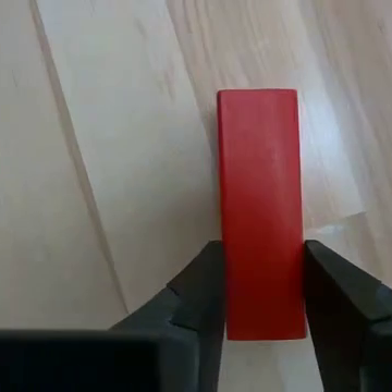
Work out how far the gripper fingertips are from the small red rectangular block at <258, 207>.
Around 1.9 centimetres
